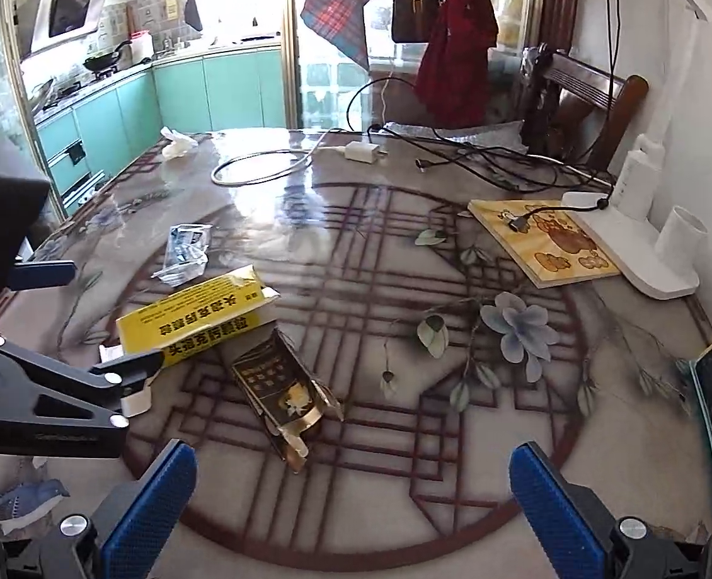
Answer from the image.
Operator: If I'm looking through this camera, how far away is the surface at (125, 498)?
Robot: Approximately 69 millimeters.
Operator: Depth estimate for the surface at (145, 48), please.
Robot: Approximately 2215 millimeters.
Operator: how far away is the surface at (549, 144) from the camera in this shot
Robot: Approximately 789 millimeters.
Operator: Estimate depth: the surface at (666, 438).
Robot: Approximately 218 millimeters.
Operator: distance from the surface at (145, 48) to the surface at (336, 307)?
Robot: Approximately 3117 millimeters.
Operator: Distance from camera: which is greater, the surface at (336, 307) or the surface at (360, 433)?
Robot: The surface at (336, 307).
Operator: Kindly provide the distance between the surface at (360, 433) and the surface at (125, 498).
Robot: Approximately 180 millimeters.
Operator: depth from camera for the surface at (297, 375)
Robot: Approximately 245 millimeters.
